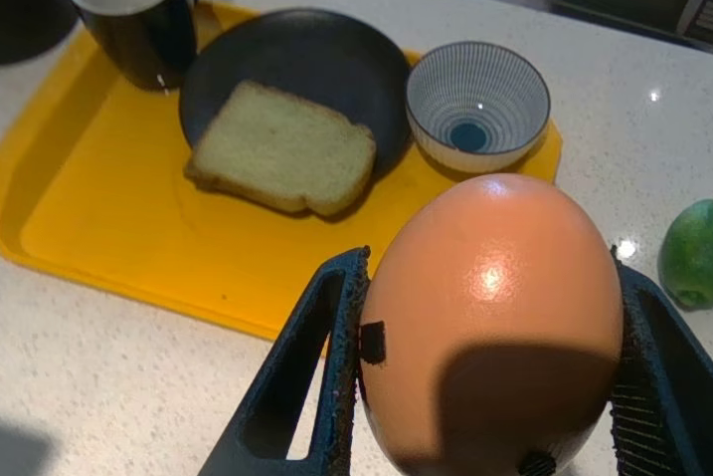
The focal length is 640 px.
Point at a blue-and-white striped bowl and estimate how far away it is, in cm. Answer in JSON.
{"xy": [479, 105], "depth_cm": 53.0}
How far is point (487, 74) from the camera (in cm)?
52.4
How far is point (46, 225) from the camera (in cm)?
50.4
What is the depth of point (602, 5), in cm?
170.3
